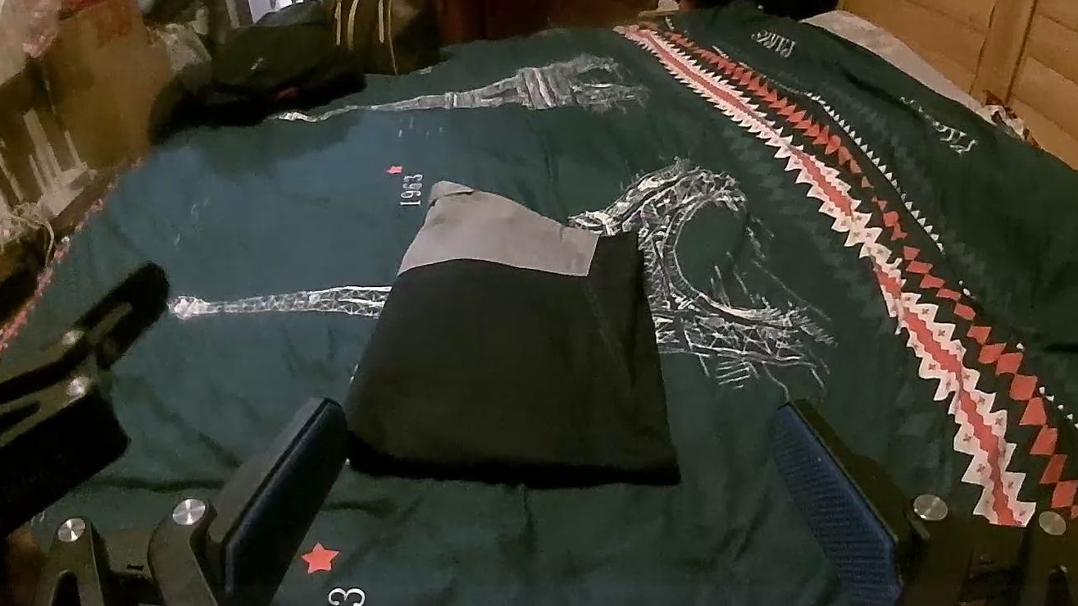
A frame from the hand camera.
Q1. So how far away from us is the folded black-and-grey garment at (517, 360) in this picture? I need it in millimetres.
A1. 412 mm

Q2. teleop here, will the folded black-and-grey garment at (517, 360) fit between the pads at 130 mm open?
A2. no

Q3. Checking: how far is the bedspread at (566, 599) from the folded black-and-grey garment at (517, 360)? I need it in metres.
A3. 0.197 m

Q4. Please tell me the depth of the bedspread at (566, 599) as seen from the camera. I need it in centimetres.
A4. 28.6 cm

